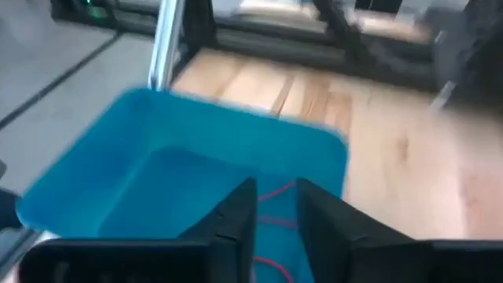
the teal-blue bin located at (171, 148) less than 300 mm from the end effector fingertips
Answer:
yep
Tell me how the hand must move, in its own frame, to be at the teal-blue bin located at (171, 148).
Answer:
90 mm to the left / 37 mm down / 136 mm forward
